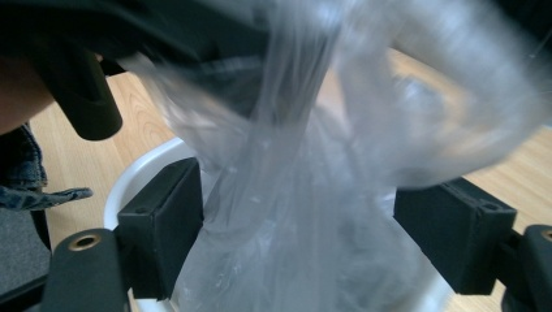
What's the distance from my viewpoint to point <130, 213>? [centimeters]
6.5 centimeters
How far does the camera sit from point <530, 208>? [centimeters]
30.7 centimeters
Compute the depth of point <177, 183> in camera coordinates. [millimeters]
82 millimeters
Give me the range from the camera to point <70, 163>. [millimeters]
332 millimeters
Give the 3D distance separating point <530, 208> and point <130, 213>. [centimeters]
39.8 centimeters
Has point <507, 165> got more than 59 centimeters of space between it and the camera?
No
